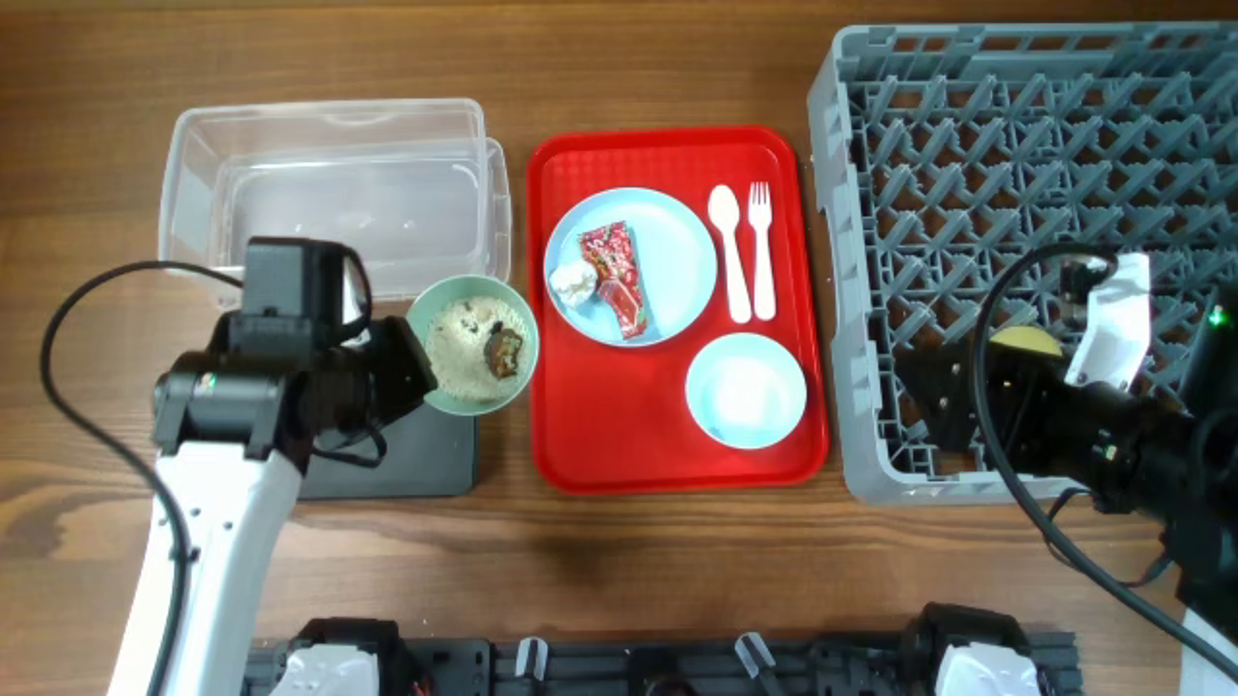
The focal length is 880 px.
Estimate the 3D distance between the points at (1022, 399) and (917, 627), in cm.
30.8
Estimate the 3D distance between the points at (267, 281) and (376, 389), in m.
0.123
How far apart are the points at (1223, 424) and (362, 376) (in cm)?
50.3
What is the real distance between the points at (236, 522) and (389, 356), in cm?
22.1
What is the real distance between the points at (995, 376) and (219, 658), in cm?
43.1
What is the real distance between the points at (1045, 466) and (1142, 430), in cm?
6.5
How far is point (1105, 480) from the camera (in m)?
0.463
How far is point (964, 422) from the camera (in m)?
0.497
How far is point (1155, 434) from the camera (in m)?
0.450
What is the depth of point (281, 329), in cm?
53.5
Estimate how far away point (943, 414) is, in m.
0.512
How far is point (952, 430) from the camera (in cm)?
50.3
